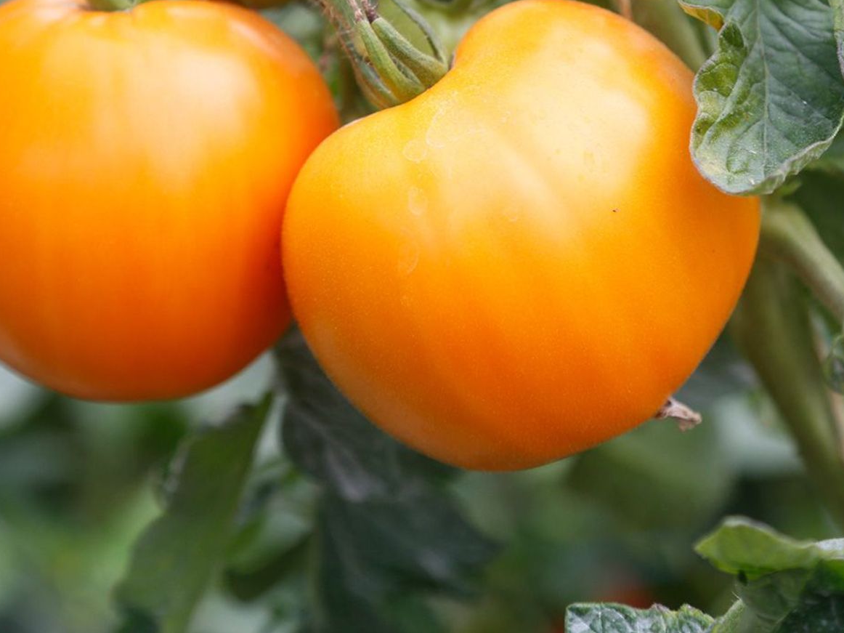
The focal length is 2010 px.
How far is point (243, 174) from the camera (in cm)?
35.3
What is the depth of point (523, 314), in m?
0.322
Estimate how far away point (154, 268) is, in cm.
35.0
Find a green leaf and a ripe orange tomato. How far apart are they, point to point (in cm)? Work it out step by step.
Green leaf: at (749, 57), depth ≈ 34.0 cm
Ripe orange tomato: at (518, 244), depth ≈ 32.1 cm
Gap in the image plane ≈ 5.0 cm
Depth gap = 34.0 - 32.1 = 1.9 cm
Total distance = √(gap in the image plane² + depth gap²) = √(5.0² + 1.9²) = 5.3 cm
